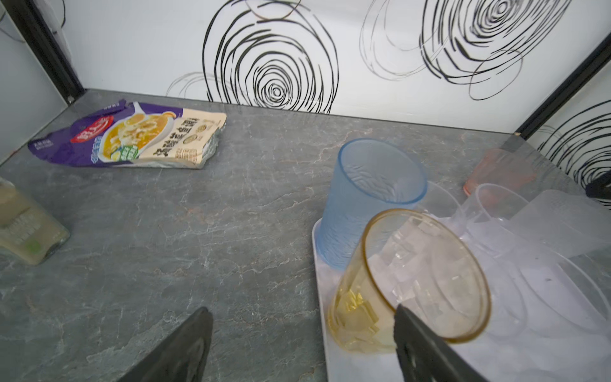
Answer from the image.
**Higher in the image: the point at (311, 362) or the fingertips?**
the fingertips

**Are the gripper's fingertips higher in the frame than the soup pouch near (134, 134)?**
no

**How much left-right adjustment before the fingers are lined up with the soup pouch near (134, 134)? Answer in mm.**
left: 274 mm

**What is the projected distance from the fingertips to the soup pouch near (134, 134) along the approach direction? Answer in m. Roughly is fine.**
0.29 m

